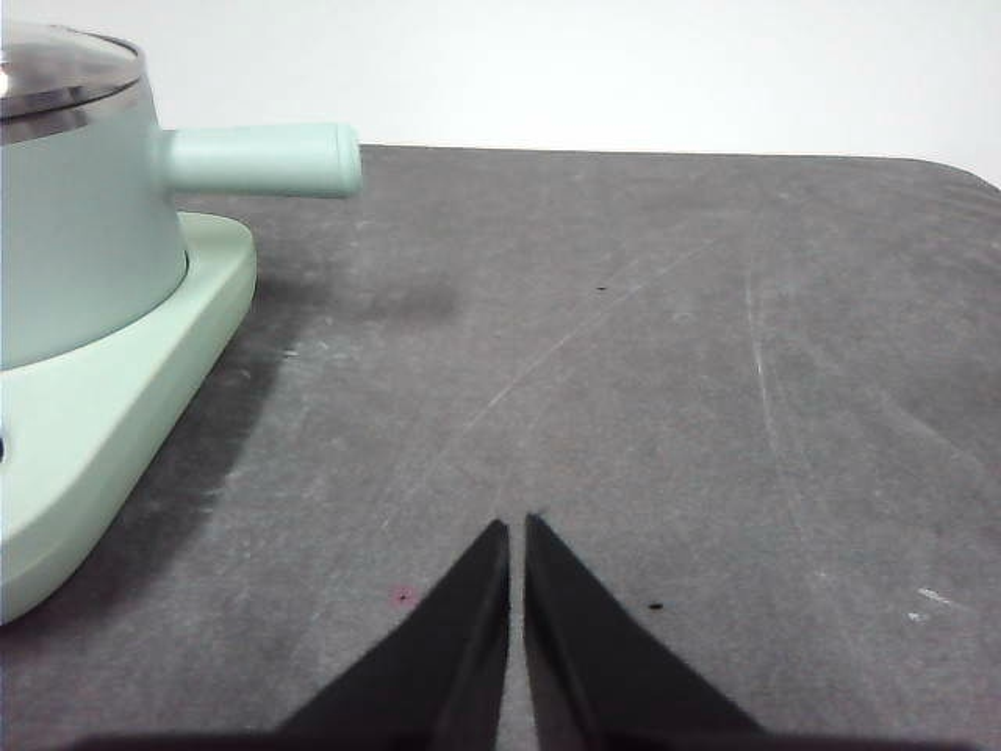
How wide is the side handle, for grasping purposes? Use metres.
0.028
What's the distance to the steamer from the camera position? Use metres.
0.258
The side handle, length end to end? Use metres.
0.079
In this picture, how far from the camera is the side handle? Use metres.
0.297
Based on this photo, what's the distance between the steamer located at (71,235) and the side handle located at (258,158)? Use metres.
0.078
